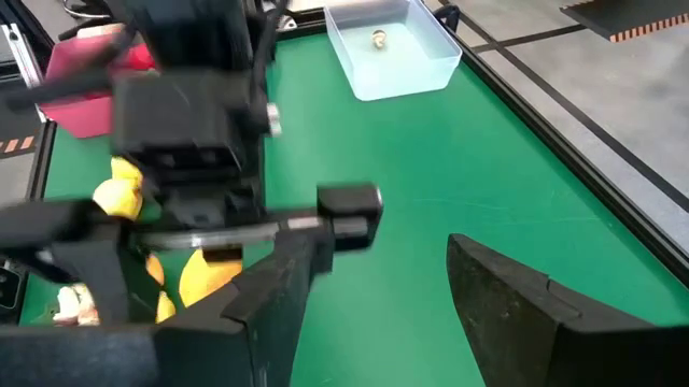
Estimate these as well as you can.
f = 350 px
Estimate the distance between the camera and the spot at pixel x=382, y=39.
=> 70.6 centimetres.
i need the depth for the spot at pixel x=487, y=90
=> 64.0 centimetres.
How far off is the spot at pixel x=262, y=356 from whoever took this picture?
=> 6.9 centimetres.
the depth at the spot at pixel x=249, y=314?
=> 6.2 centimetres.
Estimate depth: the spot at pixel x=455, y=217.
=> 47.6 centimetres.
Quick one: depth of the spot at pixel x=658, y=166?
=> 177.0 centimetres.
